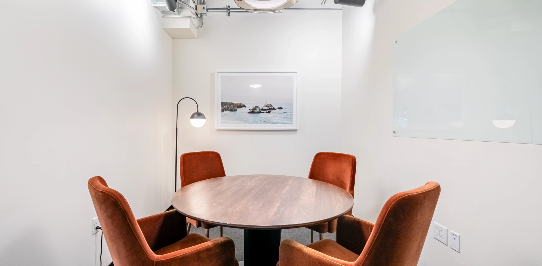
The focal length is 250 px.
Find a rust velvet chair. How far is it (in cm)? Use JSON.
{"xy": [333, 176], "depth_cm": 226.6}
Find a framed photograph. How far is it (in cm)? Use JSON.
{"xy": [256, 100], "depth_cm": 313.1}
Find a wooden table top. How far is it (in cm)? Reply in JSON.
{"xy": [262, 202], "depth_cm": 154.5}
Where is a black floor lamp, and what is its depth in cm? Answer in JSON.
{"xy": [195, 123], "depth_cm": 268.6}
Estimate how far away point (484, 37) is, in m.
1.460
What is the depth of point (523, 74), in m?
1.314
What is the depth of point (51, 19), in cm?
154.8
